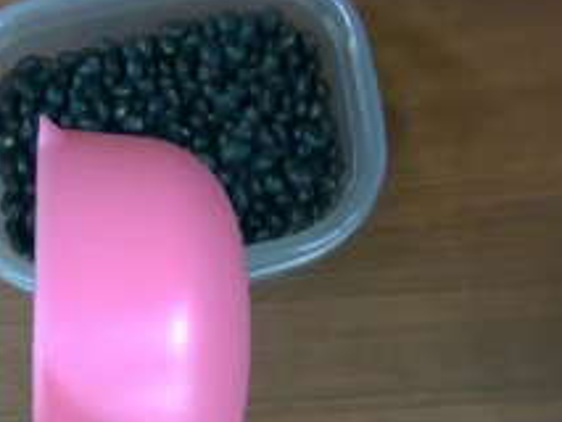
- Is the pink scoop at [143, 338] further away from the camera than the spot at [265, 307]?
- No
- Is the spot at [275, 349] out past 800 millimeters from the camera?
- No
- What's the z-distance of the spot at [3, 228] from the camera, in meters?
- 0.330 meters
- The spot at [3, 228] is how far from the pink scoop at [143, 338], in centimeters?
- 22.4 centimeters
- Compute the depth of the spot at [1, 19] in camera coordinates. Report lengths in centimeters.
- 32.2 centimeters
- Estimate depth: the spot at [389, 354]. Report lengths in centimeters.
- 39.5 centimeters
